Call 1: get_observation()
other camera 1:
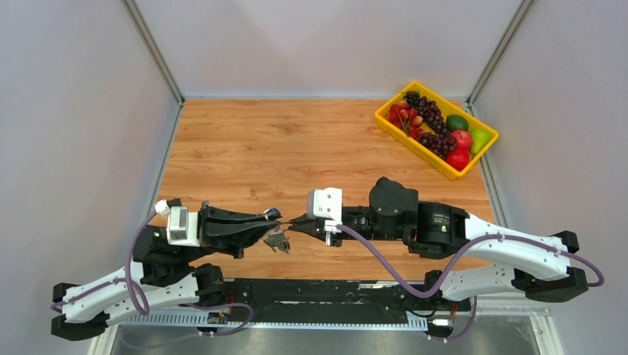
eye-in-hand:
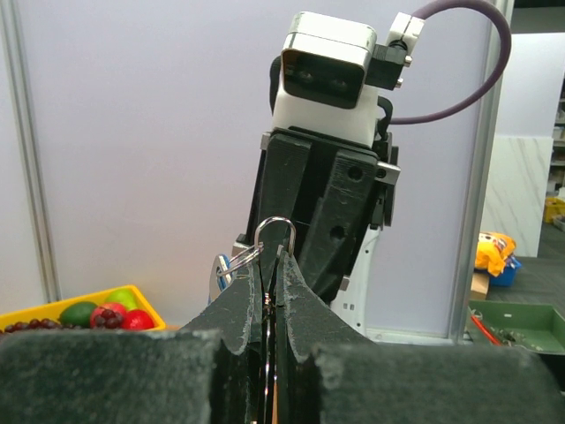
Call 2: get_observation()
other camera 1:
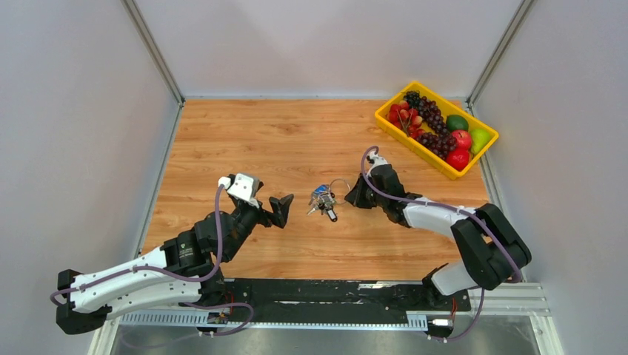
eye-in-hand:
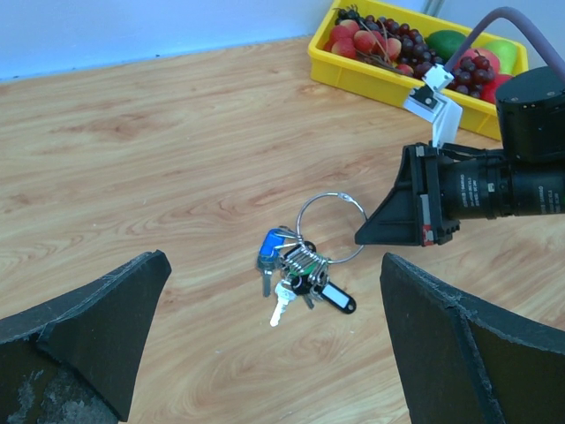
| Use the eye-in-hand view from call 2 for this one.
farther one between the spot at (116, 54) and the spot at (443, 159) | The spot at (116, 54) |
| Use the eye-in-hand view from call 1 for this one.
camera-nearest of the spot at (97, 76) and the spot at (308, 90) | The spot at (308, 90) |
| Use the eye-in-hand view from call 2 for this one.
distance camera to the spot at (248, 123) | 587 mm |
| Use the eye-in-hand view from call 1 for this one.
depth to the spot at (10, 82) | 857 mm |
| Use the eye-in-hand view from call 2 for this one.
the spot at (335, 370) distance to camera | 387 mm |
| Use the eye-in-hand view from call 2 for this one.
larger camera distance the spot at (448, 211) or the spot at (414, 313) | The spot at (448, 211) |
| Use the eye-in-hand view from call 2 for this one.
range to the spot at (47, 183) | 469 mm |
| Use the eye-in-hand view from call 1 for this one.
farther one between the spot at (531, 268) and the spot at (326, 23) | The spot at (531, 268) |
